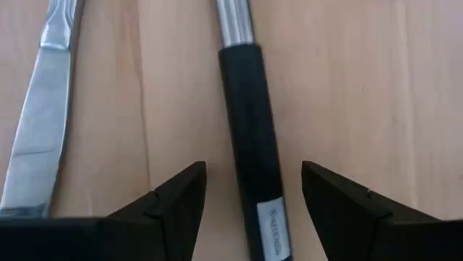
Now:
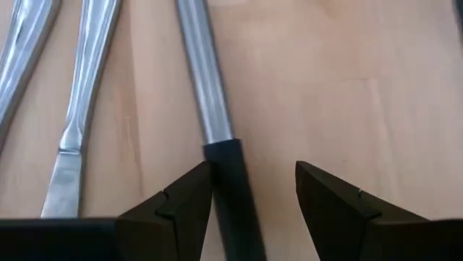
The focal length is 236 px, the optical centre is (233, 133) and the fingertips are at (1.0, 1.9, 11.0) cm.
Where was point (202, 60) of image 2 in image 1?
out of view
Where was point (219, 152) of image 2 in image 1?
[238, 60]
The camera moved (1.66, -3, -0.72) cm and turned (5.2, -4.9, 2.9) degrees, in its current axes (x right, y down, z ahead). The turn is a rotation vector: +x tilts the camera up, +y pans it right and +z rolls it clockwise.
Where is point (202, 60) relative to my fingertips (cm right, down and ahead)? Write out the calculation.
Match in image 1: out of view, so can't triangulate
Depth ~ 11.7 cm
Right of the camera = (x - centre x) * depth / focal length = (202 - 233) * 11.7 / 236 = -1.5 cm
Down from the camera = (y - centre y) * depth / focal length = (60 - 133) * 11.7 / 236 = -3.6 cm
From the fingertips = (right, down, depth) - fingertips = (-1.5, -3.6, 11.7) - (1.0, 1.9, 11.0) = (-2.5, -5.5, 0.7) cm
Between the fingers? no
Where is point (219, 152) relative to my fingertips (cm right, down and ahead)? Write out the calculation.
Match in image 1: (238, 60)
Lens distortion: small
Corrected for the turn = (238, 60) rotated by (-5.2, 4.9, -2.9) degrees = (255, 82)
Shift in y = 82 - 152 = -70 px
Pixels from centre = 82 - 133 = -51 px
Depth = (focal length * move down - pixels from centre * move ahead) / shift = (236 * (-3) - (-51) * (-0.72)) / (-70) = (-708 - 36.72) / (-70) = -744.72 / (-70) = 10.6 cm
Right of the camera = (x - centre x) * depth / focal length = (219 - 233) * 10.6 / 236 = -0.6 cm
Down from the camera = (y - centre y) * depth / focal length = (152 - 133) * 10.6 / 236 = 0.9 cm
From the fingertips = (right, down, depth) - fingertips = (-0.6, 0.9, 10.6) - (1.0, 1.9, 11.0) = (-1.6, -1.0, -0.4) cm
Between the fingers? maybe
